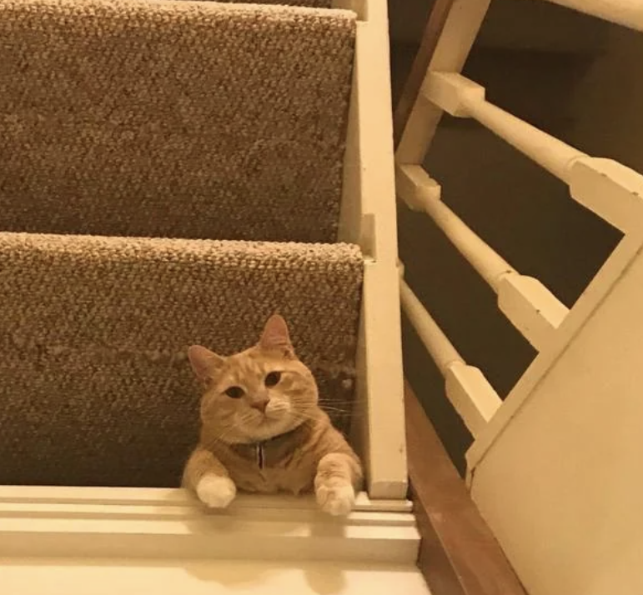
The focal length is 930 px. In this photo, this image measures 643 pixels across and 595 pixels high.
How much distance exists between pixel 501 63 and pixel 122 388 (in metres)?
1.20

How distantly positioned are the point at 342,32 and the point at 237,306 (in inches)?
14.8

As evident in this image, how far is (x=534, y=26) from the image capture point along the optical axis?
180 centimetres

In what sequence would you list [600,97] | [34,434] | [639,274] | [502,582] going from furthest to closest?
[600,97], [34,434], [502,582], [639,274]

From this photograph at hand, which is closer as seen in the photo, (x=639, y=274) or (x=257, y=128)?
(x=639, y=274)

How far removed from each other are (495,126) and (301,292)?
1.12 ft

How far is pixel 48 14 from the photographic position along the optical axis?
3.63ft

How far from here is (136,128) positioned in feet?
3.80

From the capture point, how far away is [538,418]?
0.87 m

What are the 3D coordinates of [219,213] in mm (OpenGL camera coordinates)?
(-134, 111, -1220)

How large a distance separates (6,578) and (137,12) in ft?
2.19

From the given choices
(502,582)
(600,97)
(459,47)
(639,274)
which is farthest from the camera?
(600,97)

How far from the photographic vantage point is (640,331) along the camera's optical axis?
2.37 feet

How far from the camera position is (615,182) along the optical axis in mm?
807

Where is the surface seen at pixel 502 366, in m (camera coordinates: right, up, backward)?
(0.42, -0.16, -2.15)

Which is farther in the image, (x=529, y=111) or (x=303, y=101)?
(x=529, y=111)

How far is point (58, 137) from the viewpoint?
3.76 feet

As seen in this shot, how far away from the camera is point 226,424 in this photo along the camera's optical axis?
1.01m

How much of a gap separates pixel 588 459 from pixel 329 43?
640mm

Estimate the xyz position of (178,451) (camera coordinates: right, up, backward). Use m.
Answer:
(-0.18, -0.19, -1.16)

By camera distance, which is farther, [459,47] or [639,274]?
[459,47]

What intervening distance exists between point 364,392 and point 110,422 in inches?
12.4

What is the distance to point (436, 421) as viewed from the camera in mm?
2219
